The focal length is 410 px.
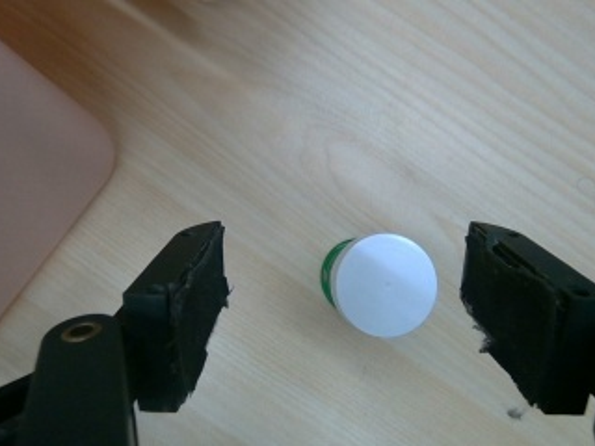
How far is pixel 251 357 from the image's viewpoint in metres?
0.20

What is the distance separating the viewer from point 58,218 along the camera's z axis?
0.590ft

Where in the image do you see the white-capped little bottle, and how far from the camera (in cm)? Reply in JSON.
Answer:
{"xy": [380, 283], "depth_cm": 15.2}

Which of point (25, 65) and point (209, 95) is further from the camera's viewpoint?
point (209, 95)

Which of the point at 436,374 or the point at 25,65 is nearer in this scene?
the point at 25,65

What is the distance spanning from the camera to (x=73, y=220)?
19.4cm

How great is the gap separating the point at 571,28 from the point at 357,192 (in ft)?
0.52

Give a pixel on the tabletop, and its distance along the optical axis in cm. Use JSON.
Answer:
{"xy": [434, 112], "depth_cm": 21.6}

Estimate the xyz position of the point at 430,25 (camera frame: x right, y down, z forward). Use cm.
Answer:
(7.4, -11.0, 22.0)

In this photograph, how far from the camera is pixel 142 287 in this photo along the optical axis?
7.0 cm

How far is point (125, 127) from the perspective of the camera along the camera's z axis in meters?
0.21

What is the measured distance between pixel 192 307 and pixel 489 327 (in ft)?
0.20

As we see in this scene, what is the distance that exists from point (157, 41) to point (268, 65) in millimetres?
59

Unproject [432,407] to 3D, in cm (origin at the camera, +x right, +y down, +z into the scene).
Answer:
(6.8, 9.4, 20.3)

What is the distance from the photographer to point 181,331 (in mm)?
72

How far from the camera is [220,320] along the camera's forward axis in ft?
0.66

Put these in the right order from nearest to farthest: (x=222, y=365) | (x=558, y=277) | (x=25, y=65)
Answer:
(x=558, y=277) → (x=25, y=65) → (x=222, y=365)

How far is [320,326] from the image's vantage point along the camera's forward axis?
20.4 cm

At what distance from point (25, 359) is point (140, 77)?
0.15m
